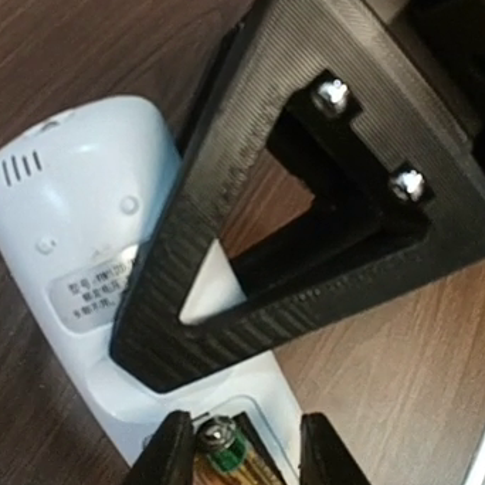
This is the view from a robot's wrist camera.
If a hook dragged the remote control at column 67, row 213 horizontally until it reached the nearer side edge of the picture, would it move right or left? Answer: Left.
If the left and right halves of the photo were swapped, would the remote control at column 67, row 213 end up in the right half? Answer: Yes.
